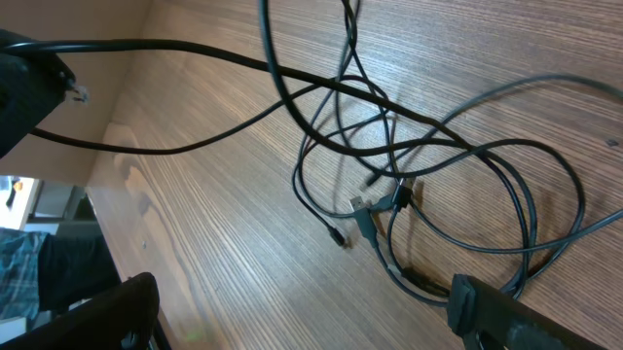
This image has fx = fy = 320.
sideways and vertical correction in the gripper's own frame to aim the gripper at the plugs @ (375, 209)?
6.1 cm right, 8.2 cm down
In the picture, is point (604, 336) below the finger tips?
yes
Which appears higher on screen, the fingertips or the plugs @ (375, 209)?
the plugs @ (375, 209)
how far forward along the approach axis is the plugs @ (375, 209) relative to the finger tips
18.5 cm
